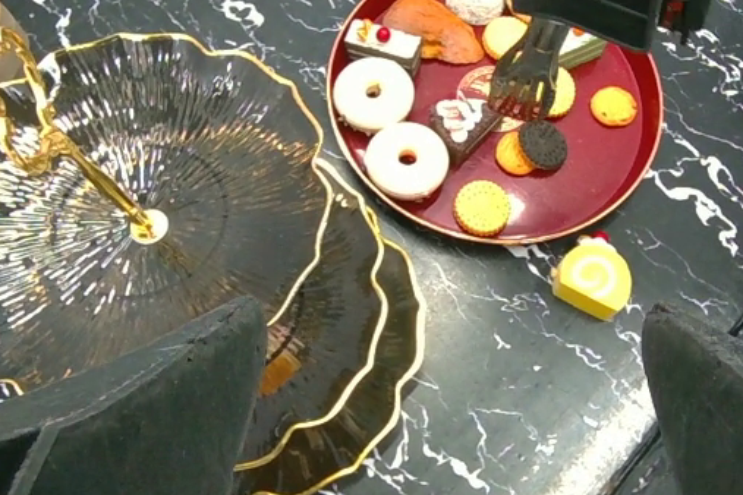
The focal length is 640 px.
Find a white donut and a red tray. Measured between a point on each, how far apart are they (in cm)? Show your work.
White donut: at (371, 92), depth ~ 55.9 cm
Red tray: at (562, 199), depth ~ 55.8 cm
Difference in the image plane ~ 19.2 cm
Depth difference = 55.9 - 55.8 = 0.1 cm
Straight-line distance = sqrt(difference in the image plane**2 + depth difference**2) = sqrt(19.2**2 + 0.1**2) = 19.2 cm
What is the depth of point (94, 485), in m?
0.080
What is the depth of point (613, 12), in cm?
32.2
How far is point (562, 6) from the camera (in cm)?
33.4
